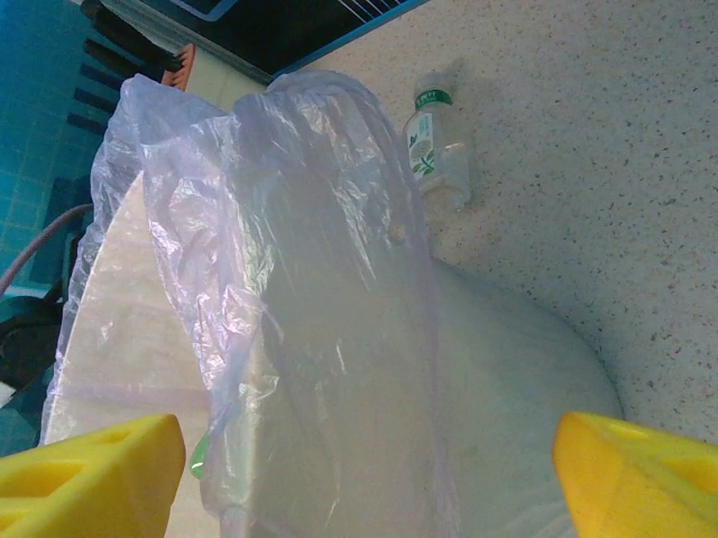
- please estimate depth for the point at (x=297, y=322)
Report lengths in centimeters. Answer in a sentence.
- It's 9.7 centimeters away.
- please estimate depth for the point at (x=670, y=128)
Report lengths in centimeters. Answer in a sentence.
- It's 31.8 centimeters away.
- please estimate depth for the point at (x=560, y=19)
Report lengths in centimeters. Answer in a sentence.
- It's 40.5 centimeters away.
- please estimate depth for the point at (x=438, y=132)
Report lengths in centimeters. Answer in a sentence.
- It's 42.1 centimeters away.
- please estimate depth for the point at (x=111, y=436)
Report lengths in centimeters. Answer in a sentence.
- It's 7.9 centimeters away.
